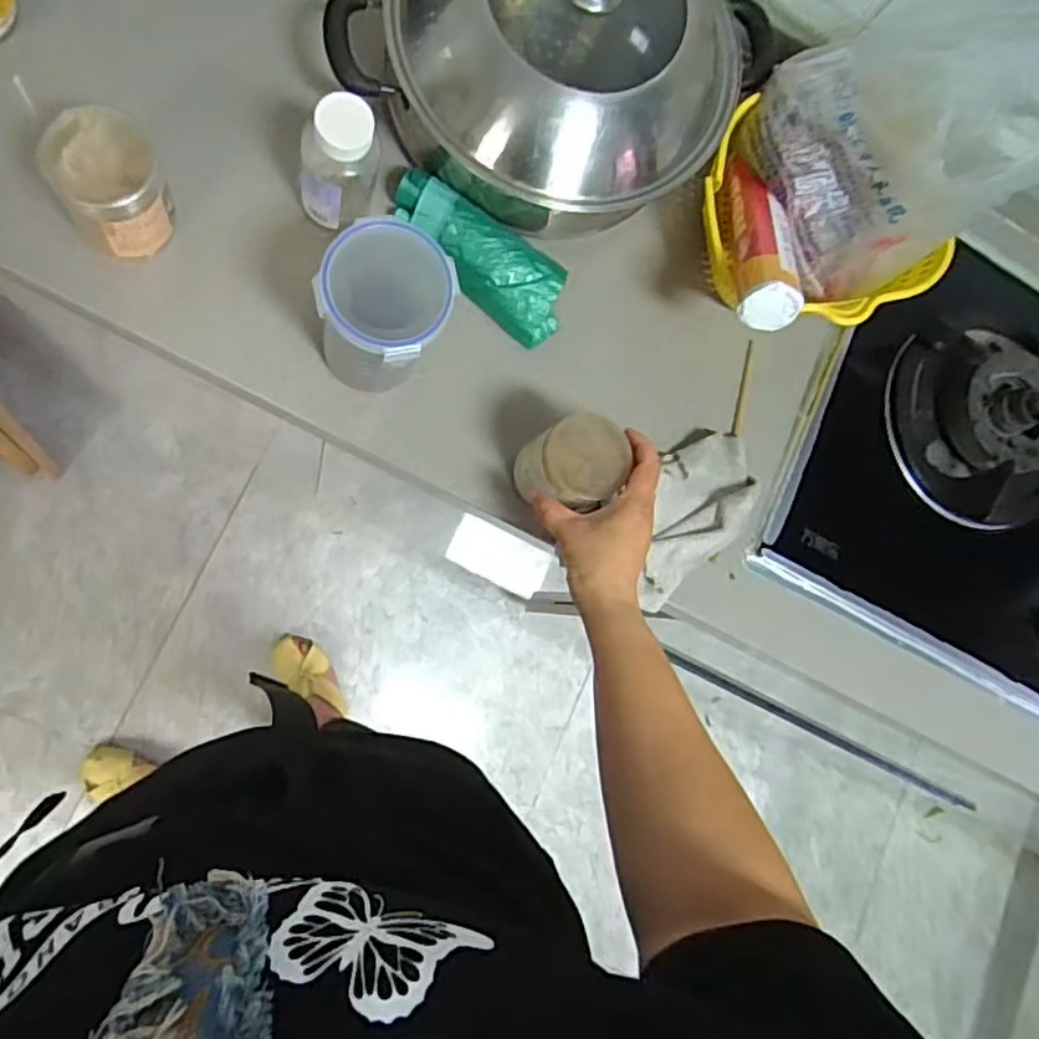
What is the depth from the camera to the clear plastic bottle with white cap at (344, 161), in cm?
59.7
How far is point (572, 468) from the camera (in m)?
0.583
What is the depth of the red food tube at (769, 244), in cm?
63.1
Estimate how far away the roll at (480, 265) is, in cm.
65.8
